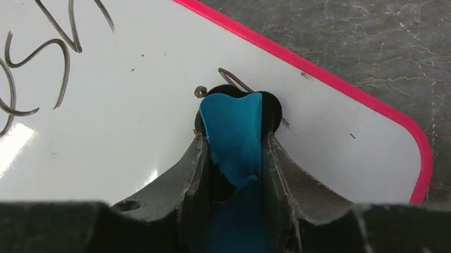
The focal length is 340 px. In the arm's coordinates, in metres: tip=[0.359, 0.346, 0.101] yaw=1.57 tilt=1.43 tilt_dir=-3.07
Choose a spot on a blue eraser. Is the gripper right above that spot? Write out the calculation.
Blue eraser: at (233, 130)
Where the gripper would land: (238, 141)
Offset right in the image: about 0.005 m
Offset up in the image: about -0.002 m
Image right, in the arm's axes = (cos(yaw), sin(yaw)) = (cos(1.57), sin(1.57)) = (0.001, 1.000)
Image up, in the arm's axes = (-sin(yaw), cos(yaw)) = (-1.000, 0.001)
Move = offset right * image right + offset up * image up = 0.005 * (0.001, 1.000) + (-0.002) * (-1.000, 0.001) = (0.002, 0.005) m
Target = tip + move = (0.359, 0.346) + (0.002, 0.005) = (0.361, 0.351) m
Length of the move = sqrt(0.002^2 + 0.005^2) = 0.005 m
Lined up (within 0.02 m)? 0.005 < 0.02, so yes
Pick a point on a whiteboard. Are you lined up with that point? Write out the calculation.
Whiteboard: at (108, 118)
Where the gripper would land: (238, 141)
Offset right in the image: about -0.052 m
Offset up in the image: about 0.010 m
Image right, in the arm's axes = (cos(yaw), sin(yaw)) = (cos(1.57), sin(1.57)) = (0.001, 1.000)
Image up, in the arm's axes = (-sin(yaw), cos(yaw)) = (-1.000, 0.001)
Move = offset right * image right + offset up * image up = -0.052 * (0.001, 1.000) + 0.010 * (-1.000, 0.001) = (-0.010, -0.052) m
Target = tip + move = (0.359, 0.346) + (-0.010, -0.052) = (0.349, 0.294) m
Length of the move = sqrt((-0.010)^2 + (-0.052)^2) = 0.053 m
Lined up (within 0.02 m)? 0.053 >= 0.02, so no
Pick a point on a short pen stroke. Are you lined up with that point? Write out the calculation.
Short pen stroke: at (235, 78)
Where the gripper would land: (238, 141)
Offset right in the image: about 0.000 m
Offset up in the image: about 0.031 m
Image right, in the arm's axes = (cos(yaw), sin(yaw)) = (cos(1.57), sin(1.57)) = (0.001, 1.000)
Image up, in the arm's axes = (-sin(yaw), cos(yaw)) = (-1.000, 0.001)
Move = offset right * image right + offset up * image up = 0.000 * (0.001, 1.000) + 0.031 * (-1.000, 0.001) = (-0.031, 0.000) m
Target = tip + move = (0.359, 0.346) + (-0.031, 0.000) = (0.328, 0.346) m
Length of the move = sqrt((-0.031)^2 + 0.000^2) = 0.031 m
Lined up (within 0.02 m)? 0.031 >= 0.02, so no
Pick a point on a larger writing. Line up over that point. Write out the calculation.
Larger writing: at (66, 64)
Where the gripper would land: (238, 141)
Offset right in the image: about -0.065 m
Offset up in the image: about 0.033 m
Image right, in the arm's axes = (cos(yaw), sin(yaw)) = (cos(1.57), sin(1.57)) = (0.001, 1.000)
Image up, in the arm's axes = (-sin(yaw), cos(yaw)) = (-1.000, 0.001)
Move = offset right * image right + offset up * image up = -0.065 * (0.001, 1.000) + 0.033 * (-1.000, 0.001) = (-0.033, -0.065) m
Target = tip + move = (0.359, 0.346) + (-0.033, -0.065) = (0.326, 0.281) m
Length of the move = sqrt((-0.033)^2 + (-0.065)^2) = 0.073 m
Lined up already (within 0.02 m)? 0.073 >= 0.02, so no
